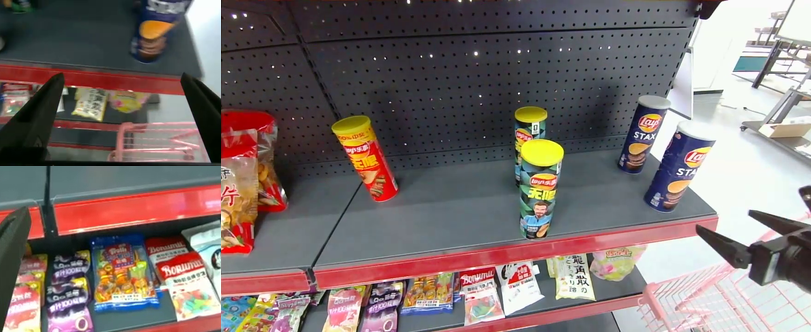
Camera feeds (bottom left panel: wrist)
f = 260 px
the snack packets at <121, 276>_width:
15.4 centimetres
distance camera to the snack packets at <121, 276>:
68.1 centimetres
